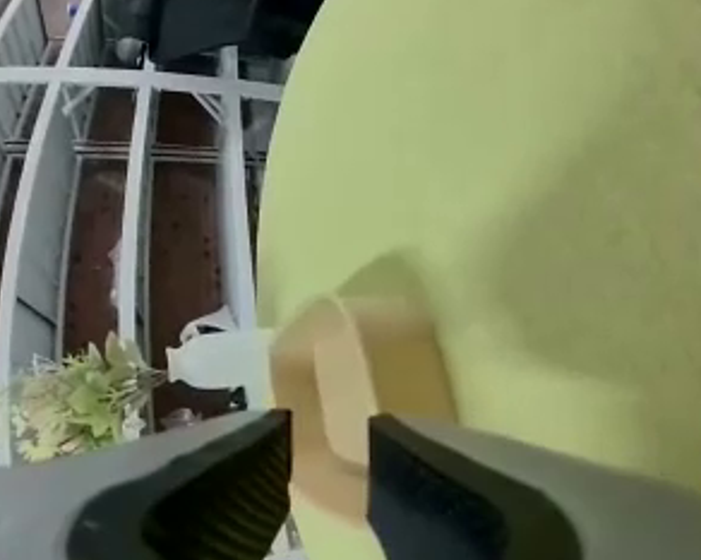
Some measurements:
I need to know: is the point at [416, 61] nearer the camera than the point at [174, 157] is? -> yes
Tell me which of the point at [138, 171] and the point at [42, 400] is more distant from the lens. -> the point at [138, 171]
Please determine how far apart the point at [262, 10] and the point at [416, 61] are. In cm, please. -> 118.7 cm
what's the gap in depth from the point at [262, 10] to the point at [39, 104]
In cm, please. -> 75.1 cm
